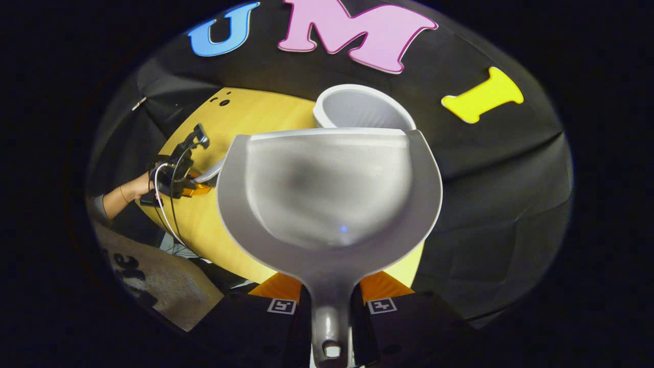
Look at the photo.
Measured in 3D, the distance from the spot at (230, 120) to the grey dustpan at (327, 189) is 58.9 centimeters.
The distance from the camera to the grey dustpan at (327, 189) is 16.5 centimeters.
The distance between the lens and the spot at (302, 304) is 7.0 centimeters.
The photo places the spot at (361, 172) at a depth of 16.7 centimeters.
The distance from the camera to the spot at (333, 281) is 9.8 centimeters.
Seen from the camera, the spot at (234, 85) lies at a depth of 53.7 centimeters.
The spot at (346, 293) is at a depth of 8.7 centimeters.
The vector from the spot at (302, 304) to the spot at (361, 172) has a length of 14.4 centimeters.
